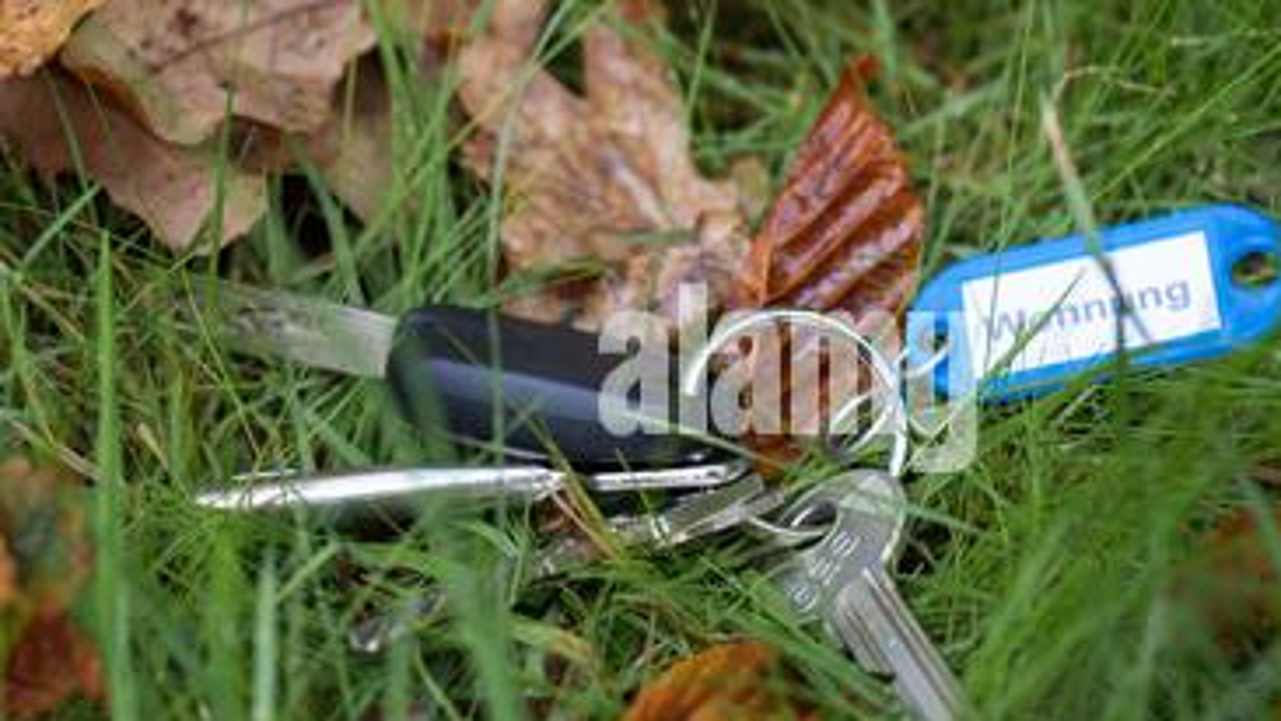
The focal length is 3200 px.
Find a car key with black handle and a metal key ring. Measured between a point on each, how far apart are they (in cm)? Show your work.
Car key with black handle: at (467, 372), depth ≈ 41.7 cm
Metal key ring: at (827, 330), depth ≈ 42.8 cm
Gap across the image ≈ 4.8 cm
Depth gap = 42.8 - 41.7 = 1.1 cm
Straight-line distance = √(gap across the image² + depth gap²) = √(4.8² + 1.1²) = 4.9 cm
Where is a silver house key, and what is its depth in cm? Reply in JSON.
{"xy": [869, 596], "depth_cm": 40.7}
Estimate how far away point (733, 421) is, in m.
0.423
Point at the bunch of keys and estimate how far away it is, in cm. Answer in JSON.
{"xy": [715, 491], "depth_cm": 41.7}
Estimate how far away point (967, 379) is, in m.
0.431
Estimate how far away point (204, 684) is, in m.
0.377
